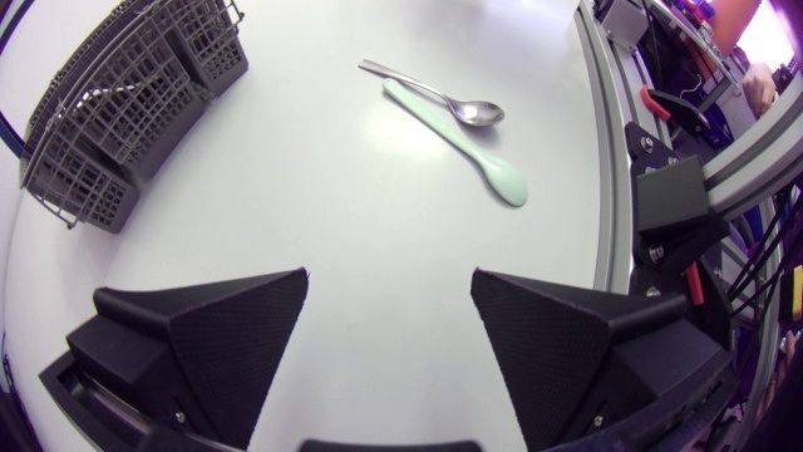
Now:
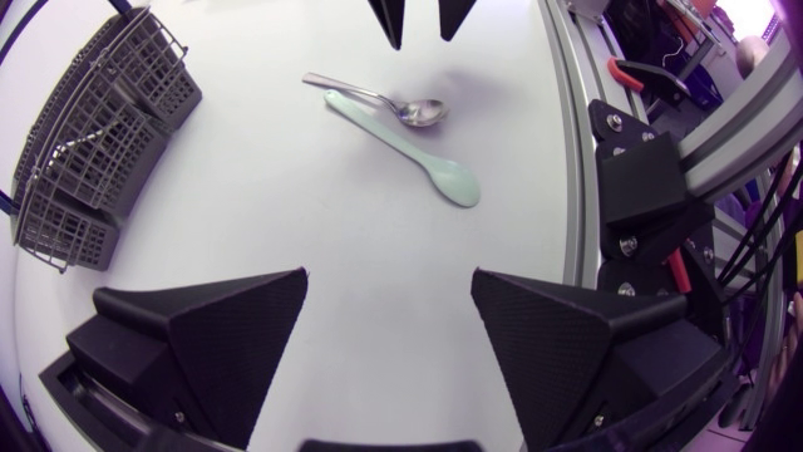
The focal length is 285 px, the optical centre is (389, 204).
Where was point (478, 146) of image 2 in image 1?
[526, 151]
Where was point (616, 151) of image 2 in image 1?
[647, 169]
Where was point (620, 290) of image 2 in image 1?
[648, 293]
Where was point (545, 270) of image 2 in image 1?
[577, 273]
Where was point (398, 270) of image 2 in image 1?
[449, 259]
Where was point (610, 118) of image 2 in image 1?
[643, 140]
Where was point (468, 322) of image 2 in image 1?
hidden
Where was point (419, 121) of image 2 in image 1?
[477, 120]
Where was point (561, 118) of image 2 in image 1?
[597, 137]
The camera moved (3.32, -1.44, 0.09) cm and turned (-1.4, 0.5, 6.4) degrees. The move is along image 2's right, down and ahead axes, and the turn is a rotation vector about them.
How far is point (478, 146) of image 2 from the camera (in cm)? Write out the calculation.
Match in image 1: (526, 151)
Lens distortion: too large to triangulate
Depth ≈ 19.6 cm
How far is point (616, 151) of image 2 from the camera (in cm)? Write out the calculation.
Match in image 1: (647, 169)
Lens distortion: too large to triangulate
Depth ≈ 14.1 cm
